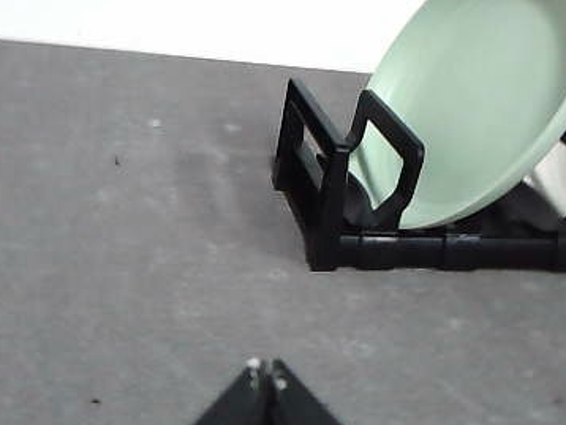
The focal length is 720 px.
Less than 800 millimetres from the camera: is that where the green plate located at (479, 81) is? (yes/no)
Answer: yes
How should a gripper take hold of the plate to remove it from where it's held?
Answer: Pinch its rim and lift gently.
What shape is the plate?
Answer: The plate is round.
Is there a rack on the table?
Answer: Yes, there is.
